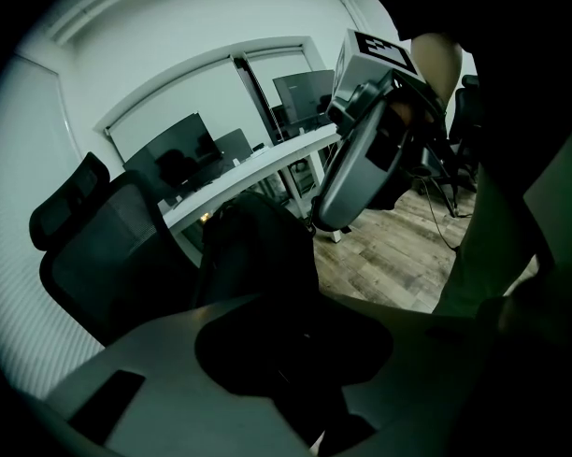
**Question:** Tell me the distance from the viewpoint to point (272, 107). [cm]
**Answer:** Approximately 117.3 cm.

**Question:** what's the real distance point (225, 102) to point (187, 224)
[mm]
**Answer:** Estimated: 1197 mm.

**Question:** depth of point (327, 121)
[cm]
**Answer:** About 112.9 cm.

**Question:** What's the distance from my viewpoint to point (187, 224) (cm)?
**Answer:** The camera is 58.1 cm from point (187, 224).

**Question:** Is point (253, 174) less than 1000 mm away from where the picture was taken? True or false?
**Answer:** true

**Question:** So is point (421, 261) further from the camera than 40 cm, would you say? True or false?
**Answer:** true

